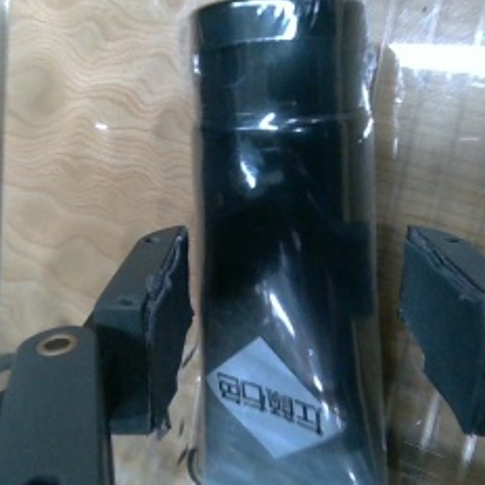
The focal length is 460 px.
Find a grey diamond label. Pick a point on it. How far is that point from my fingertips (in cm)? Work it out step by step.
Where the fingertips would meet: at (292, 260), depth ≈ 11.2 cm
Grey diamond label: at (258, 389), depth ≈ 8.7 cm
Ahead = object depth - fingertip depth = 8.7 - 11.2 = -2.5 cm
Right of the fingertips ≈ -0.8 cm
Down from the fingertips ≈ 2.3 cm
Total distance = sqrt(ahead^2 + right^2 + down^2) = sqrt((-2.5)^2 + (-0.8)^2 + 2.3^2) = 3.5 cm
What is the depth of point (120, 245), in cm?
15.7
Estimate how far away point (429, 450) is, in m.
0.121
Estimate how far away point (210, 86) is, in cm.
7.8
